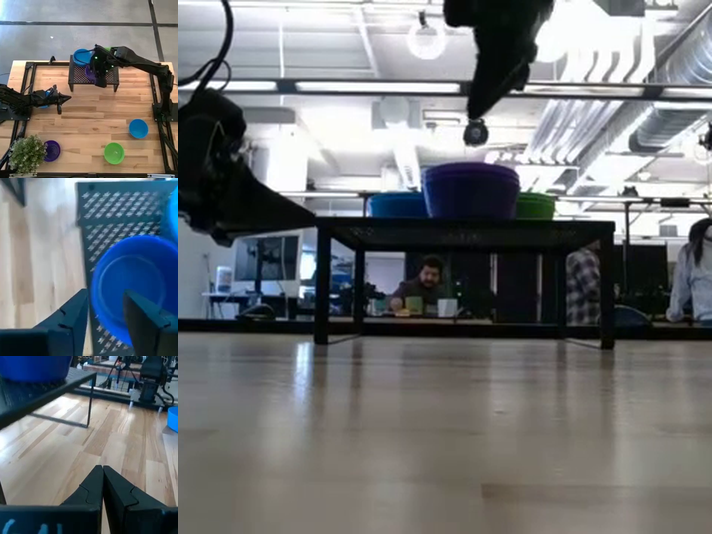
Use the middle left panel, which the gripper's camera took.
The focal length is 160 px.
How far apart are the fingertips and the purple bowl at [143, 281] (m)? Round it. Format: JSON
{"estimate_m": 0.13}
